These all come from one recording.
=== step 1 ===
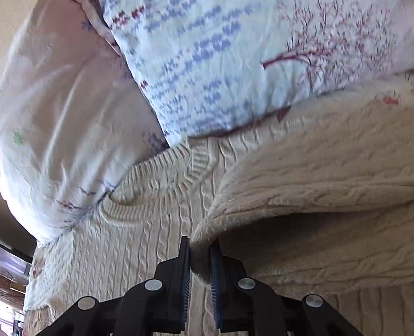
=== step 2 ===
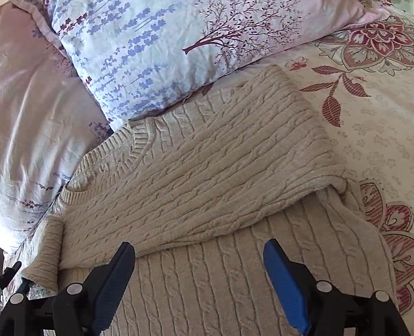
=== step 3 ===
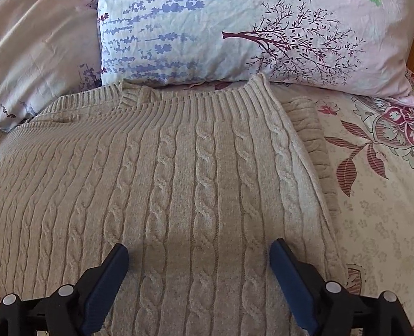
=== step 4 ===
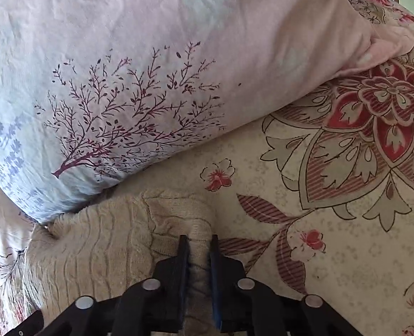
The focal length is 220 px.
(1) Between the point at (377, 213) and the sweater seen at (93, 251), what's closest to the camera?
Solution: Going with the point at (377, 213).
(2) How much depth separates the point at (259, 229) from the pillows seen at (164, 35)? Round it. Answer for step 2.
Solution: It's 0.05 m deeper.
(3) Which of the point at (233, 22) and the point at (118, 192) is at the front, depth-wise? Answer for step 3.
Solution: I'd say the point at (118, 192).
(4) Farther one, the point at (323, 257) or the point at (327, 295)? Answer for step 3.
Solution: That's the point at (323, 257).
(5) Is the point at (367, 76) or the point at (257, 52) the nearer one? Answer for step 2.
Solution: That would be the point at (367, 76).
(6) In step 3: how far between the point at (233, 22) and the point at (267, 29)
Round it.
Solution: It's about 0.03 m.
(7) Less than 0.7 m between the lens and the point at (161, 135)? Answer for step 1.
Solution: Yes.
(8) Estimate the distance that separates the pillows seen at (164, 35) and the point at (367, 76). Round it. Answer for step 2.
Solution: The distance is about 0.21 m.
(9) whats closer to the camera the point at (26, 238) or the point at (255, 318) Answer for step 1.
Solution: Should be the point at (255, 318).
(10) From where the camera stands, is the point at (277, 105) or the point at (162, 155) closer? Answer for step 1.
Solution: The nearer one is the point at (277, 105).
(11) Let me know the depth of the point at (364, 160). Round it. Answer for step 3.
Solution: Roughly 0.16 m from the viewpoint.
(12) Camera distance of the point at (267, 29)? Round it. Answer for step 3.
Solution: Around 0.16 m.
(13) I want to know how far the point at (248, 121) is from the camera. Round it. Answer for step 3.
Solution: I'd estimate 0.16 m.
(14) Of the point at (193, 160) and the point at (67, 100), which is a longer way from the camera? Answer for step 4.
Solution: The point at (193, 160).
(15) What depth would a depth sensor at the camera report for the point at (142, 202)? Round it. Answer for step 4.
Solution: 0.13 m.
